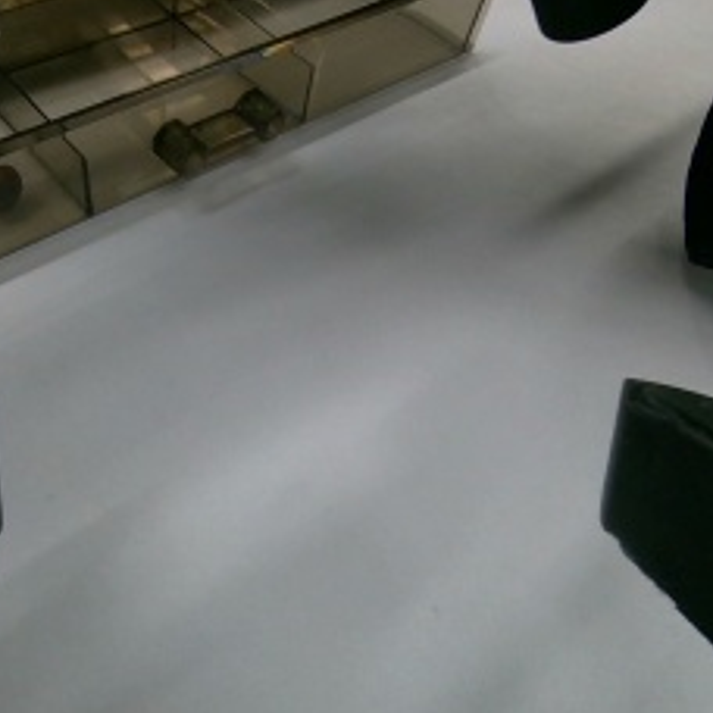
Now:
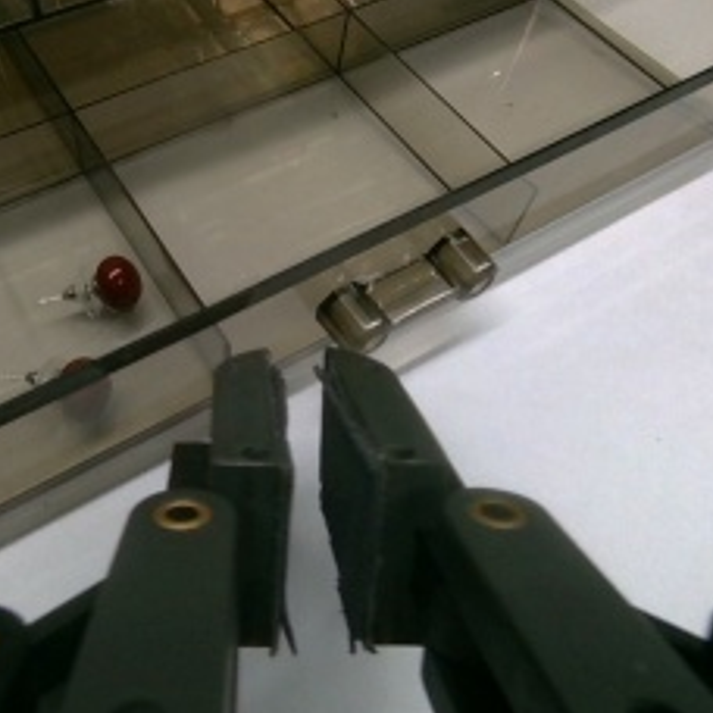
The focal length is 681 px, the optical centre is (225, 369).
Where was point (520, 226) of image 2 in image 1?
[310, 104]
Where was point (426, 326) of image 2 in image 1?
[245, 175]
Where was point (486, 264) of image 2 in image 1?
[276, 109]
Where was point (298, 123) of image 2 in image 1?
[145, 51]
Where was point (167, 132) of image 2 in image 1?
[39, 56]
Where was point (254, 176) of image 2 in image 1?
[111, 85]
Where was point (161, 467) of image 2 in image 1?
[40, 268]
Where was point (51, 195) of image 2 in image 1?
out of view
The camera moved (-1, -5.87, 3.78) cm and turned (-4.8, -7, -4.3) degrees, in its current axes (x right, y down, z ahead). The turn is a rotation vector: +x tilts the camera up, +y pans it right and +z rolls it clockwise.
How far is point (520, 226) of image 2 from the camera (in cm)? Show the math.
Match in image 1: (310, 104)
Lens distortion: small
Corrected for the turn = (310, 104) rotated by (4.8, 7, 4.3) degrees = (424, 39)
Parallax in y = 39 − 226 = -187 px
Pixels from centre = 39 − 369 = -330 px
Depth = (focal length × move down − pixels from centre × move ahead) ÷ parallax = (681 × (-5.87) − (-330) × 3.78) ÷ (-187) = (-3997.47 − (-1247.4)) ÷ (-187) = -2750.07 ÷ (-187) = 14.7 cm
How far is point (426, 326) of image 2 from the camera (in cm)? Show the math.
Match in image 1: (245, 175)
Lens distortion: small
Corrected for the turn = (245, 175) rotated by (4.8, 7, 4.3) degrees = (348, 114)
Parallax in y = 114 − 326 = -212 px
Pixels from centre = 114 − 369 = -255 px
Depth = (focal length × move down − pixels from centre × move ahead) ÷ parallax = (681 × (-5.87) − (-255) × 3.78) ÷ (-212) = (-3997.47 − (-963.9)) ÷ (-212) = -3033.57 ÷ (-212) = 14.3 cm
